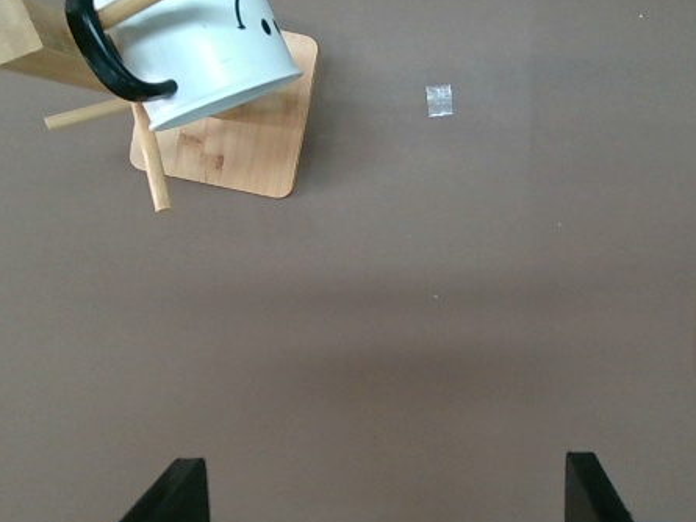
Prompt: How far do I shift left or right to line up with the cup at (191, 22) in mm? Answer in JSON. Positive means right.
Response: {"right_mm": -113}

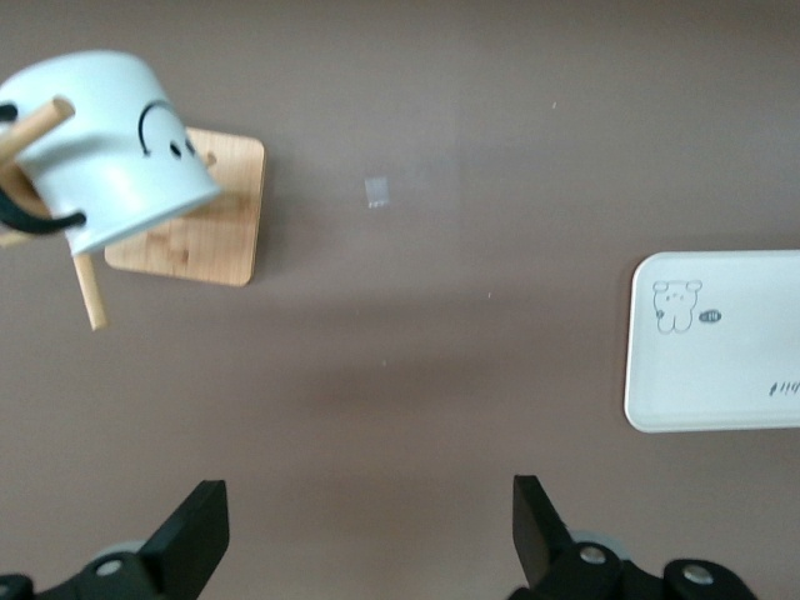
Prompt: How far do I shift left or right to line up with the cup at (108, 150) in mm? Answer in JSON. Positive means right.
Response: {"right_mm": -146}

